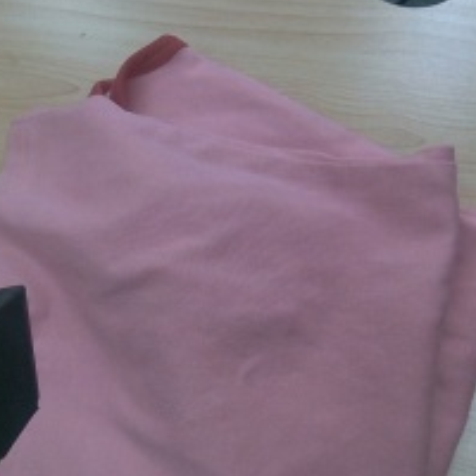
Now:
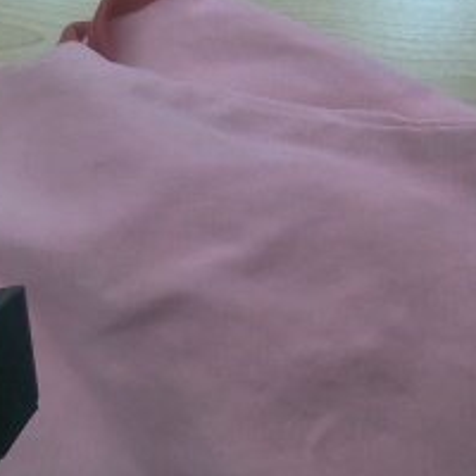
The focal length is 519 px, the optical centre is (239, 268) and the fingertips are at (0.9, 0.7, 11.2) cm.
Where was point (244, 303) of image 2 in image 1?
[203, 277]
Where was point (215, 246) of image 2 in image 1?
[186, 238]
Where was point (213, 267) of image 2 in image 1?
[183, 252]
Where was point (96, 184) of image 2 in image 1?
[107, 194]
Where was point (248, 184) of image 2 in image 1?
[214, 198]
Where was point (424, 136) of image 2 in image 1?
[342, 170]
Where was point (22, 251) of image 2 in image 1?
[54, 237]
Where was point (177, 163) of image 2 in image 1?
[164, 181]
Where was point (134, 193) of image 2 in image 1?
[133, 201]
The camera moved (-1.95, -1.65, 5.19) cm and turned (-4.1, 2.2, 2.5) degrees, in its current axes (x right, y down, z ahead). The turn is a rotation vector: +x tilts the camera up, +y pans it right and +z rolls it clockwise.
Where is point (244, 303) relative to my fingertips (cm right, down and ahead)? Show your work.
Same point in image 1: (203, 277)
Lens distortion: small
Without the rotation = (203, 277) rotated by (4.1, -2.2, -2.5) degrees = (182, 242)
Shift in x = 182 − 244 = -62 px
Pixels from centre = 182 − 239 = -57 px
Depth = (focal length × move right − pixels from centre × move ahead) ÷ shift = (519 × (-1.95) − (-57) × 5.19) ÷ (-62) = (-1012.05 − (-295.83)) ÷ (-62) = -716.22 ÷ (-62) = 11.6 cm
Right of the camera = (x − centre x) × depth ÷ focal length = (244 − 239) × 11.6 ÷ 519 = 0.1 cm
Down from the camera = (y − centre y) × depth ÷ focal length = (303 − 268) × 11.6 ÷ 519 = 0.8 cm
From the fingertips = (right, down, depth) − fingertips = (0.1, 0.8, 11.6) − (0.9, 0.7, 11.2) = (-0.8, 0.1, 0.4) cm
Would closing now pinch that exact spot? yes
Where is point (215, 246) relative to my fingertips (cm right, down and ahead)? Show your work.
Same point in image 1: (186, 238)
Lens distortion: small
Without the rotation = (186, 238) rotated by (4.1, -2.2, -2.5) degrees = (163, 203)
Shift in x = 163 − 215 = -52 px
Pixels from centre = 163 − 239 = -76 px
Depth = (focal length × move right − pixels from centre × move ahead) ÷ shift = (519 × (-1.95) − (-76) × 5.19) ÷ (-52) = (-1012.05 − (-394.44)) ÷ (-52) = -617.61 ÷ (-52) = 11.9 cm
Right of the camera = (x − centre x) × depth ÷ focal length = (215 − 239) × 11.9 ÷ 519 = -0.6 cm
Down from the camera = (y − centre y) × depth ÷ focal length = (246 − 268) × 11.9 ÷ 519 = -0.5 cm
From the fingertips = (right, down, depth) − fingertips = (-0.6, -0.5, 11.9) − (0.9, 0.7, 11.2) = (-1.5, -1.2, 0.7) cm
Would closing now pinch that exact spot? maybe
